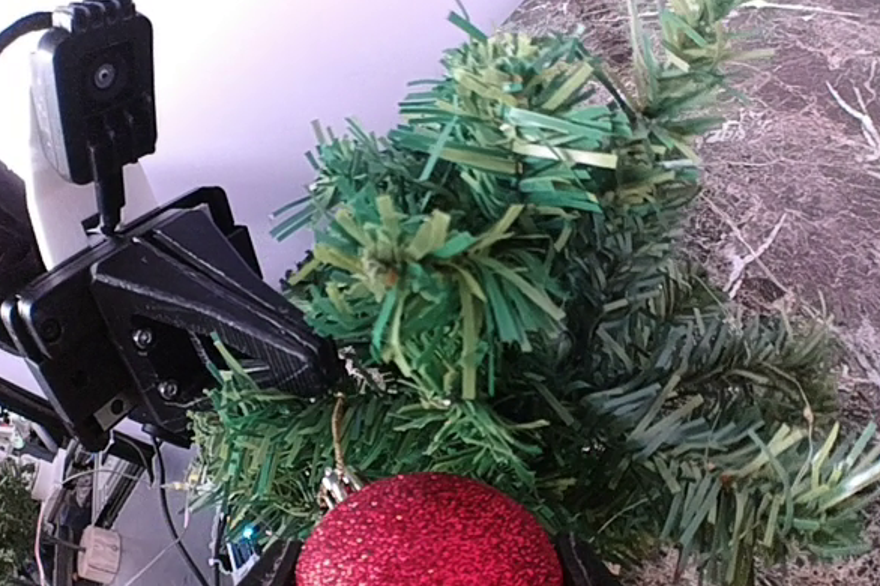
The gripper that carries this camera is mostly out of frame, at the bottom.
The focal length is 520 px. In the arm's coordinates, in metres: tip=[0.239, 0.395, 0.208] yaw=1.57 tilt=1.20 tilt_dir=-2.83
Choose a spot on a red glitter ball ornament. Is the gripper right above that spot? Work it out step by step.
Red glitter ball ornament: pixel (431, 570)
Going straight down, the gripper lands at: (428, 565)
Gap right in the image ≈ 0.013 m
Gap up in the image ≈ -0.003 m
Image right, in the arm's axes = (cos(yaw), sin(yaw)) = (cos(1.57), sin(1.57)) = (0.001, 1.000)
Image up, in the arm's axes = (-sin(yaw), cos(yaw)) = (-1.000, 0.001)
Move = gap right × image right + gap up × image up = 0.013 × (0.001, 1.000) + (-0.003) × (-1.000, 0.001) = (0.003, 0.013) m
New position = tip + move = (0.239, 0.395) + (0.003, 0.013) = (0.242, 0.408) m
Length of the move = √(0.003² + 0.013²) = 0.013 m
Lined up (within 0.02 m)? 0.013 < 0.02, so yes
